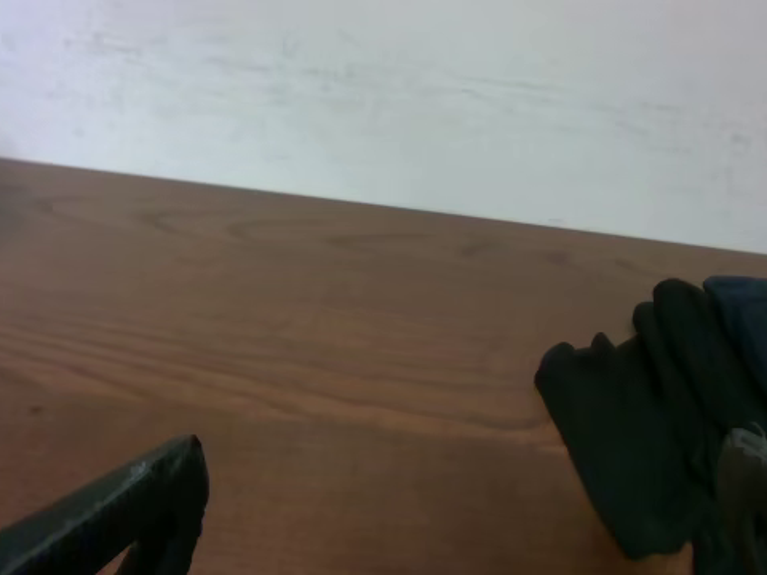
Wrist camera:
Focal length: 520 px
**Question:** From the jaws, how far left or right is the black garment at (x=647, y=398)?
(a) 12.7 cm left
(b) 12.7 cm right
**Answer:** (b)

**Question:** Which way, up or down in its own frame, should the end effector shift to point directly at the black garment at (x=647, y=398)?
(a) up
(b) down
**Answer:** (b)

